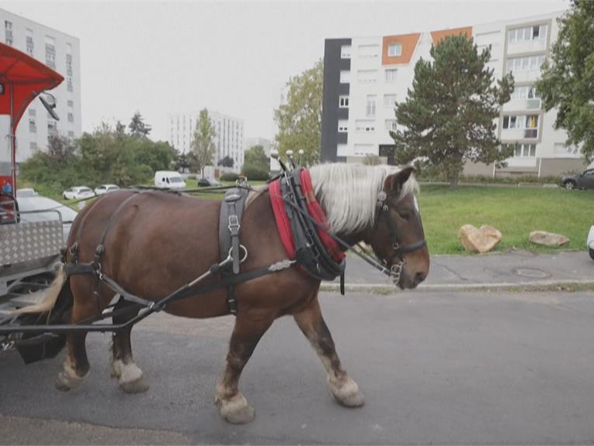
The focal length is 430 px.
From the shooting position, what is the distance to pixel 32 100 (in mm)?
4705

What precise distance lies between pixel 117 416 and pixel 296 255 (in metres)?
1.80

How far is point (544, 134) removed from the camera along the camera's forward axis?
123 feet

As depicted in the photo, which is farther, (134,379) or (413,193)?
(134,379)

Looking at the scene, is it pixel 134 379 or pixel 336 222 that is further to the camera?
pixel 134 379

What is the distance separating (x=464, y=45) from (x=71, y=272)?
23.0 metres

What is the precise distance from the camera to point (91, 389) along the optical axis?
3.56 metres

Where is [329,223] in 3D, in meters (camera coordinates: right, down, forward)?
(0.22, 0.00, 2.90)

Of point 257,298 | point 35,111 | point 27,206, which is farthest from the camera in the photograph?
point 35,111

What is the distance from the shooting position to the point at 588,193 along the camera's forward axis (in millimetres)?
20053

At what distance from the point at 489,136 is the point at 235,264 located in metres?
22.4

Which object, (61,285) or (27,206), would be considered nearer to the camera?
(61,285)

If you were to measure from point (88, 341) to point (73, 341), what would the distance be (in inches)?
47.3

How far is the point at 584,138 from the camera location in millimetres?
17642

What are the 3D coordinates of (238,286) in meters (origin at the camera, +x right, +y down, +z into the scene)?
(-0.39, 0.42, 2.86)

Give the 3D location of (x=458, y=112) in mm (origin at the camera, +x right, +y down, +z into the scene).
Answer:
(8252, -5628, 21625)

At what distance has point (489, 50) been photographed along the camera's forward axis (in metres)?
22.6

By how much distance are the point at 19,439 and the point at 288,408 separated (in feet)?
5.95

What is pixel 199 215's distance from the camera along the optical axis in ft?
10.0

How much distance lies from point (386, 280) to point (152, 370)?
14.9 ft

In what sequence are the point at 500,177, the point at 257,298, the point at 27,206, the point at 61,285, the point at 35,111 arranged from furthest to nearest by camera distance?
the point at 35,111, the point at 500,177, the point at 27,206, the point at 61,285, the point at 257,298

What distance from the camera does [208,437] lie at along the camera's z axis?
293cm

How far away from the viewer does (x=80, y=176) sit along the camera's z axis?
30.7m
